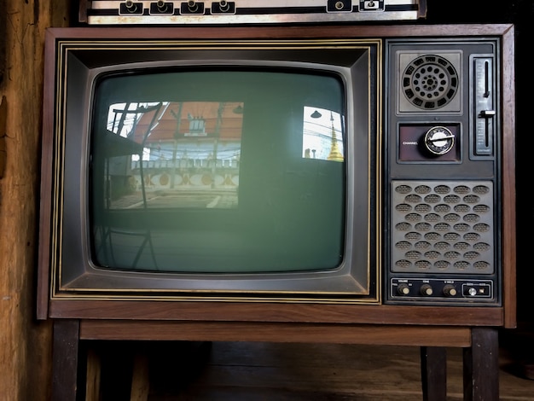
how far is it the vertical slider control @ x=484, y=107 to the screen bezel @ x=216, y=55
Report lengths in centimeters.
About 39.4cm.
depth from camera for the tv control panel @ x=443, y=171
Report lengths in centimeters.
About 69.3cm.
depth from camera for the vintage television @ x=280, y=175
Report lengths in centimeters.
About 72.3cm.
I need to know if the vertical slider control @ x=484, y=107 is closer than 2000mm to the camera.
Yep.
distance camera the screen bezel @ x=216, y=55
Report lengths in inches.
About 28.4in.
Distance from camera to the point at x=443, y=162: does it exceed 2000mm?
Nope.
